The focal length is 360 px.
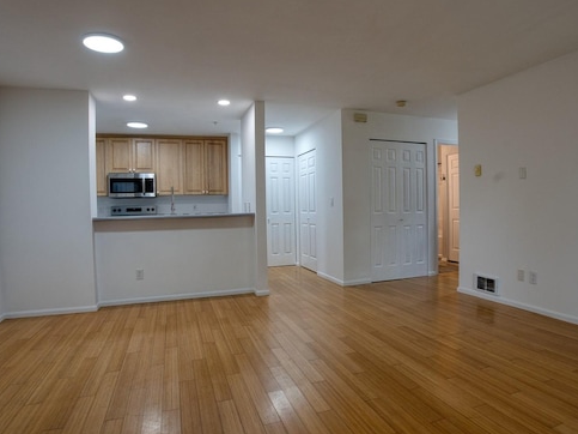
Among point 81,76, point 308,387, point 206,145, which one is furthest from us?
point 206,145

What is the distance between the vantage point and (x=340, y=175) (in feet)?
16.4

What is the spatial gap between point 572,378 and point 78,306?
15.2ft

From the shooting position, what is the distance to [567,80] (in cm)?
305

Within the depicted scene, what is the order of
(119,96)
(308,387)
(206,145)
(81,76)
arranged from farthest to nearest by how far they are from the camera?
(206,145), (119,96), (81,76), (308,387)

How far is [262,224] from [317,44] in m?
2.36

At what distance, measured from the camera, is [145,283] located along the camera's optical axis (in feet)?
15.0

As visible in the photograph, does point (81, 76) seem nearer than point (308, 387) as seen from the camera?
No

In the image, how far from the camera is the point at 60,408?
2.18m

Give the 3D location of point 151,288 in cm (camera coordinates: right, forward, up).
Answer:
(-168, 459, -88)

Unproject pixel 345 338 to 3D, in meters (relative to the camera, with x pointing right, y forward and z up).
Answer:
(0.49, 3.05, -1.04)

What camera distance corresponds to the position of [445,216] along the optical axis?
22.7 ft

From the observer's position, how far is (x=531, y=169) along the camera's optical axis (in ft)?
11.3

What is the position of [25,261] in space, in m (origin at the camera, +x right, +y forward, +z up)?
(-2.80, 4.08, -0.48)

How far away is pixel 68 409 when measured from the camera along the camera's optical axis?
2.16 m

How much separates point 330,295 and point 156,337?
2130 mm

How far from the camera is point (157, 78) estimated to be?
3.72 m

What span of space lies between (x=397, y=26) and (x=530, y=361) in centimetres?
260

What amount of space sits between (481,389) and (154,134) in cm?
641

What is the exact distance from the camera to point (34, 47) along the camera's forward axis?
9.94 feet

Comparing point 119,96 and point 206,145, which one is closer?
point 119,96

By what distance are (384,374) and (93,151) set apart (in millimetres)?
4070

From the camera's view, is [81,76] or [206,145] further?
[206,145]
